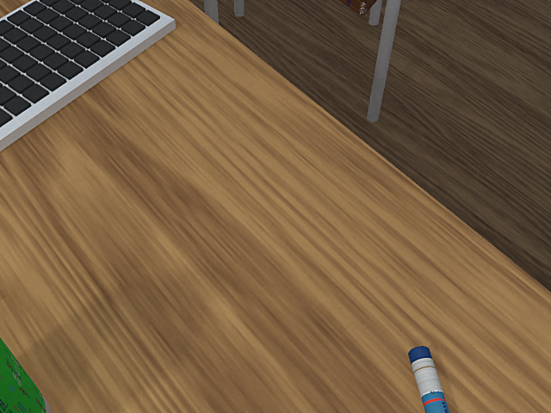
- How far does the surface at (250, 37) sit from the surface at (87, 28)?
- Around 121.0 cm
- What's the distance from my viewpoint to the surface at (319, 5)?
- Around 185.0 cm
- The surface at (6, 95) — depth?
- Around 53.4 cm
